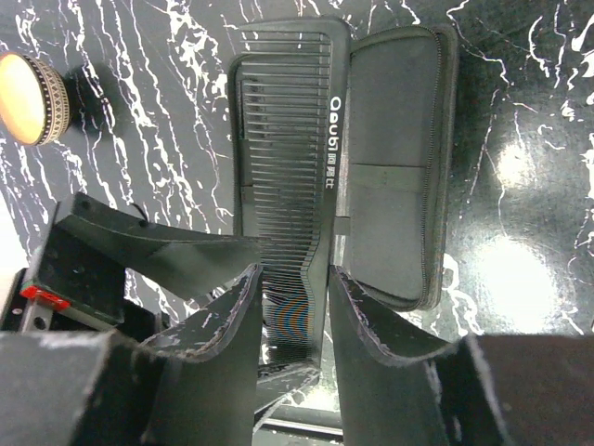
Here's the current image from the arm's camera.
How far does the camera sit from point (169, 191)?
17.7 inches

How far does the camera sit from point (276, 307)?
6.3 inches

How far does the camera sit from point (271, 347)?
7.0 inches

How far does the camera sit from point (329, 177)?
4.7 inches

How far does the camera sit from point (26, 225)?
24.6 inches

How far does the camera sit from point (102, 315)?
7.2 inches

